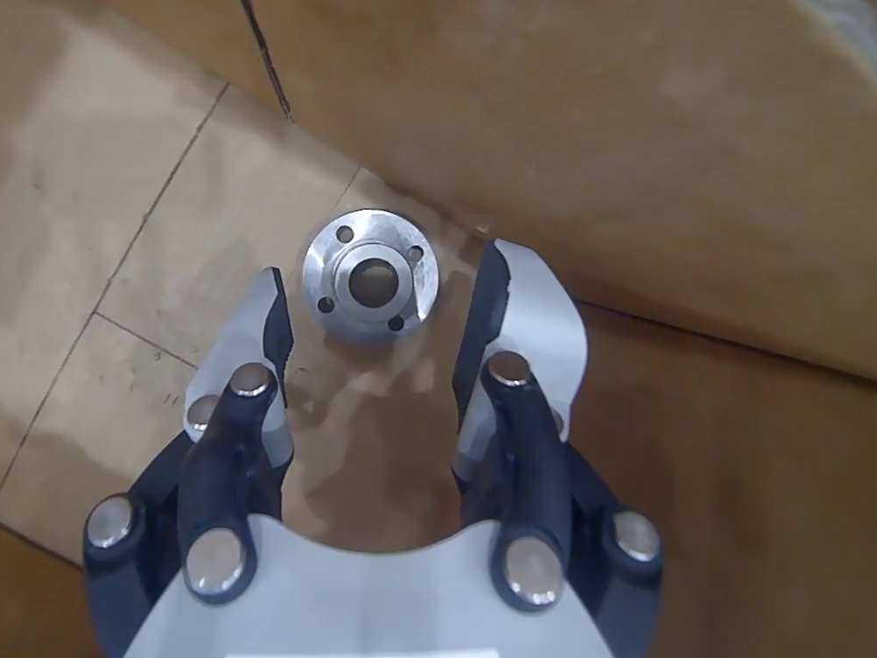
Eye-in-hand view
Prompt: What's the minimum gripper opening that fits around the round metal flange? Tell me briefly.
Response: That'd be about 0.05 meters.

